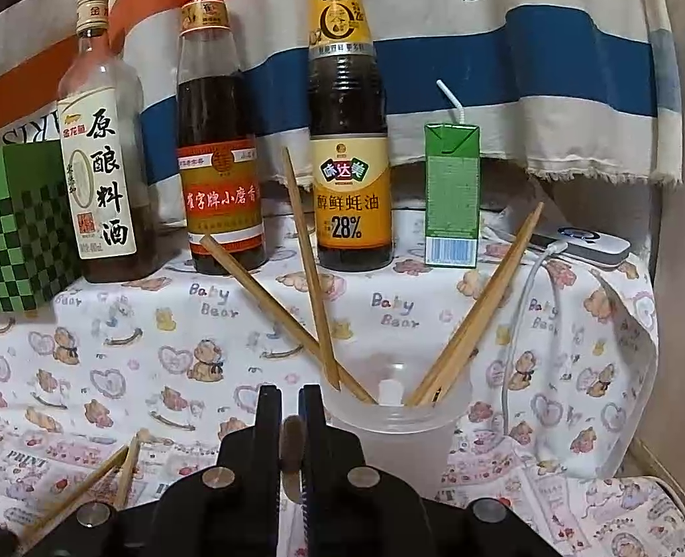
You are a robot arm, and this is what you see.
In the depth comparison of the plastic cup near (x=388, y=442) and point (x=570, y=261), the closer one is the plastic cup near (x=388, y=442).
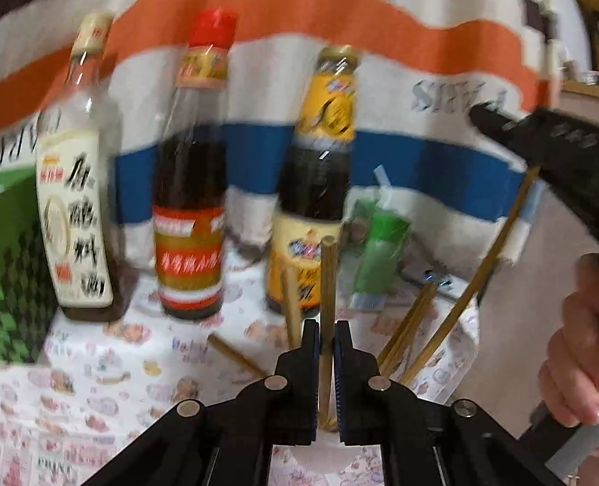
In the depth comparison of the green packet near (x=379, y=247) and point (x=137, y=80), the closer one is point (x=137, y=80).
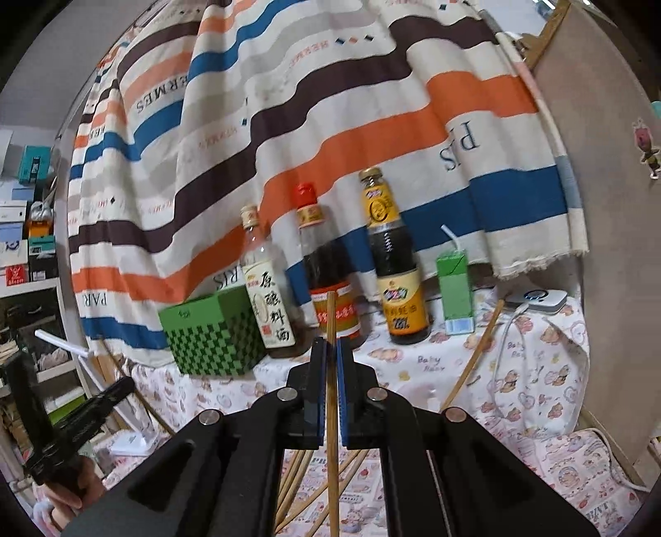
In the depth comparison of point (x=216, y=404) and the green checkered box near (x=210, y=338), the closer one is the green checkered box near (x=210, y=338).
